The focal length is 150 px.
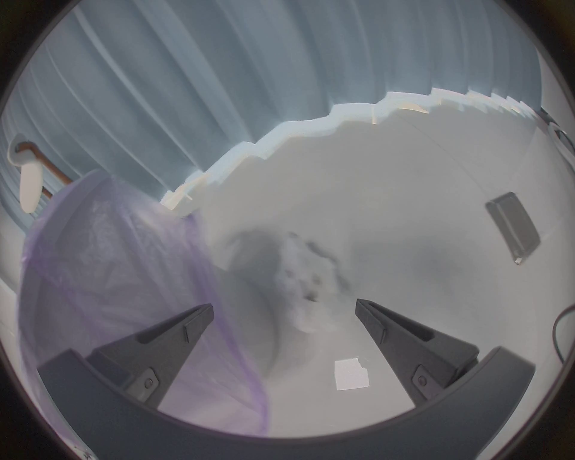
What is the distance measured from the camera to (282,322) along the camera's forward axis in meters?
0.204

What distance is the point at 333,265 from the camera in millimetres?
218

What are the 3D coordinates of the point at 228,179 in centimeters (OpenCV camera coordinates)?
(-19.3, -16.7, 47.9)

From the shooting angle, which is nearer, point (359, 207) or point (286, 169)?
point (359, 207)

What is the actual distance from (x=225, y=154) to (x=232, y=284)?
1.586ft

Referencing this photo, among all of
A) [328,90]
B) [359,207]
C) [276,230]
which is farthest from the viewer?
[328,90]

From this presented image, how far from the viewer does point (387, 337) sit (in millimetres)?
60

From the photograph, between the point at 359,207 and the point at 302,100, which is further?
the point at 302,100

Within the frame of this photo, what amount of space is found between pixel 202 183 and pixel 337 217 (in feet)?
1.772

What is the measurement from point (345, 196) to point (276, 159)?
0.248 meters

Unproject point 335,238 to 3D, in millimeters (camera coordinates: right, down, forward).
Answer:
(78, 14, 238)

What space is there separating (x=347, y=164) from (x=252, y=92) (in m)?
0.357

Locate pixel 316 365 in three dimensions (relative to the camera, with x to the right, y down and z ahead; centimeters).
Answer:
(3.8, 17.4, 15.6)

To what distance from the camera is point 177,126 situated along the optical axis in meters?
0.369

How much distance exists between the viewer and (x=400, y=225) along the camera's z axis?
203 millimetres

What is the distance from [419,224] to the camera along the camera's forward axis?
0.190 meters

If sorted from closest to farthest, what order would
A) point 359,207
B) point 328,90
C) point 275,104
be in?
point 359,207
point 328,90
point 275,104

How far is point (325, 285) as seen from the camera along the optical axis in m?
0.208

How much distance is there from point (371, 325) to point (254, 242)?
25.4 centimetres

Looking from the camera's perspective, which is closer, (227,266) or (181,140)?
(227,266)

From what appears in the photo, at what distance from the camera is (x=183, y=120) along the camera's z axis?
1.215ft

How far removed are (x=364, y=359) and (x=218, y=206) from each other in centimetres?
46.0

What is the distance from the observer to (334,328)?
0.174m
